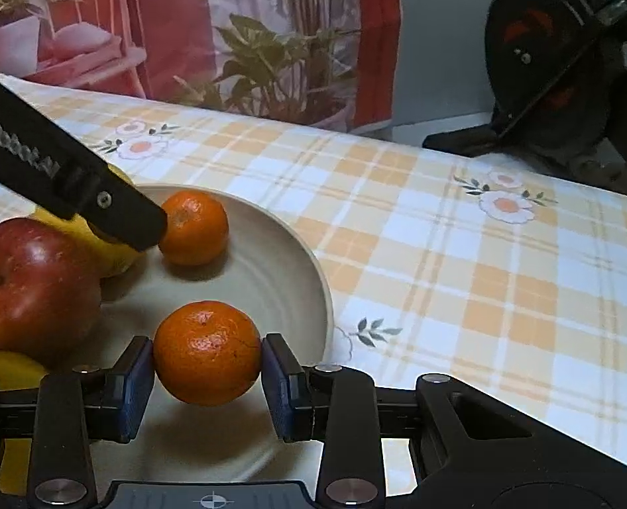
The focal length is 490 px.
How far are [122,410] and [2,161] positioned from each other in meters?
0.059

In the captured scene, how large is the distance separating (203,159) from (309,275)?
0.541 ft

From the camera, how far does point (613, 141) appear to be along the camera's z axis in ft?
3.249

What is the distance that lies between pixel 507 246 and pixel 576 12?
0.949 m

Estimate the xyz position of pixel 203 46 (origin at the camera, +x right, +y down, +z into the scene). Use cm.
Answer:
(-16.5, -33.1, 72.1)

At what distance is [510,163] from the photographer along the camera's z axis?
4.202 ft

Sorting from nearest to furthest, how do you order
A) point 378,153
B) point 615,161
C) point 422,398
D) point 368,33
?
point 422,398 < point 378,153 < point 368,33 < point 615,161

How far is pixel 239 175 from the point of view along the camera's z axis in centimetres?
32.6

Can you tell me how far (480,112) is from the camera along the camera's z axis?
4.870 feet

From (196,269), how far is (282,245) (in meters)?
0.048

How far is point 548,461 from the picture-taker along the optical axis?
6.6 centimetres

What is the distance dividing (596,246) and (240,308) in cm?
21.9

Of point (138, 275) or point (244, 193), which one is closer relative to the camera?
point (138, 275)

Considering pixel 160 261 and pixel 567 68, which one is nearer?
pixel 160 261

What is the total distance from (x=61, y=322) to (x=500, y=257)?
22.2 centimetres

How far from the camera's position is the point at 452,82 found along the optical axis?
4.558ft

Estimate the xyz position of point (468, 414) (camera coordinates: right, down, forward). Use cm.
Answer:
(3.0, 3.0, 8.7)

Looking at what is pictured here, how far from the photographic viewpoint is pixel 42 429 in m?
0.068

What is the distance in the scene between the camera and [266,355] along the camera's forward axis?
13.1 cm

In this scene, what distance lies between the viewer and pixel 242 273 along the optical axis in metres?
0.242

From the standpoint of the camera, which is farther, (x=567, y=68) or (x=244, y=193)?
(x=567, y=68)

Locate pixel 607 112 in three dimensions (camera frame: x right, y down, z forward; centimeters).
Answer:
(68.4, -30.1, 94.5)

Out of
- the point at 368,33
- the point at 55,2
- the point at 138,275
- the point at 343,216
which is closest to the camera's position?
the point at 138,275
